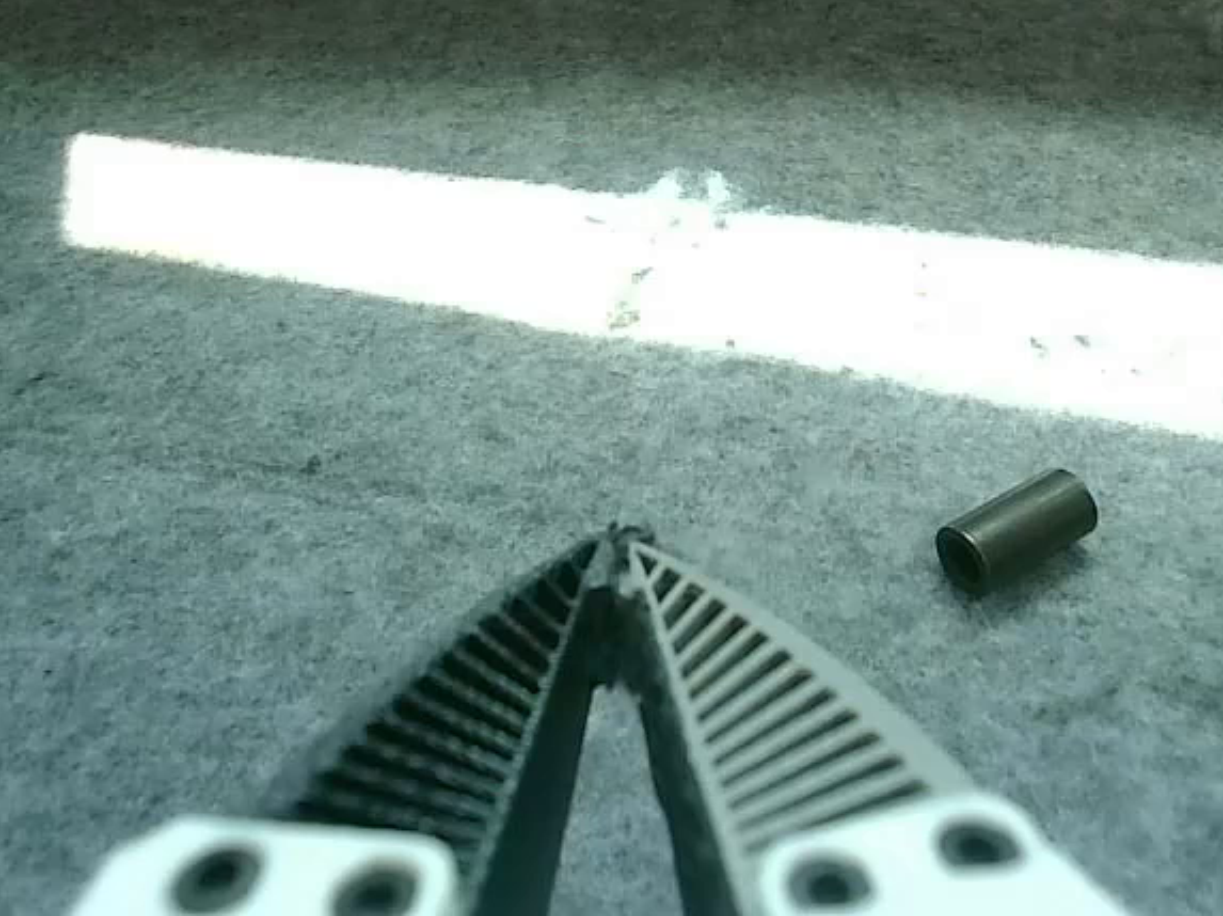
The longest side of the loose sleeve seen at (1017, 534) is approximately 3.8 centimeters.
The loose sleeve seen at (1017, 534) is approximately 1.8 centimeters in width.
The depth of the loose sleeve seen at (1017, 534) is 22.0 centimeters.
